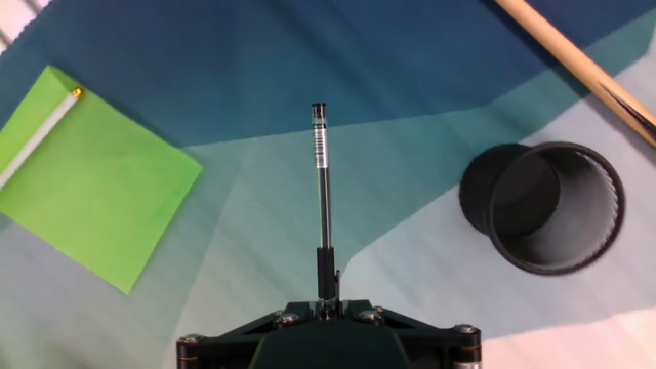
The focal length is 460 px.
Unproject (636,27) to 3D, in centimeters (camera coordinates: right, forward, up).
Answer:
(24.8, 37.7, 13.4)

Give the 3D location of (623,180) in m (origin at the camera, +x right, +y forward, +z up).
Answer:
(0.250, 0.397, 0.009)

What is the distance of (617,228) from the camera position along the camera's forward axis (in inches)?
11.99

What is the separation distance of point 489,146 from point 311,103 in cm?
15.7

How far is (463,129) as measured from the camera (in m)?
0.396

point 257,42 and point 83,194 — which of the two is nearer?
point 257,42

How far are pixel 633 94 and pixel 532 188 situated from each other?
112 mm

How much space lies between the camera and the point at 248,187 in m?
0.411

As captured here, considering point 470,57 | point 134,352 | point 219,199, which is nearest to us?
point 470,57

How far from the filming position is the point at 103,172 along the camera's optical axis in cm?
41.4

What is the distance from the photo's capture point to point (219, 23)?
39.0 centimetres

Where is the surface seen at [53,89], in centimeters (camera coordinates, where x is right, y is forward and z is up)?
(-24.2, 40.3, 8.8)

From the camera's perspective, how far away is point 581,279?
16.28 inches

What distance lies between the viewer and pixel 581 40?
1.248ft

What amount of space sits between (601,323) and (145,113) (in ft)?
1.468

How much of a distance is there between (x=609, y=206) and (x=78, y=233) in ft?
1.418

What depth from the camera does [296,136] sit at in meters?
0.403

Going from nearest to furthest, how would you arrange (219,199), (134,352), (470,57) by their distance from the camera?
(470,57)
(219,199)
(134,352)

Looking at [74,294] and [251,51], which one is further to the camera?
[74,294]

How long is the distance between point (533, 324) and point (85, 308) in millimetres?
414

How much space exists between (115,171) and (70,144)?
1.80 inches

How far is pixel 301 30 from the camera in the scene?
388 mm

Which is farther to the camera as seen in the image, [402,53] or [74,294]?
[74,294]
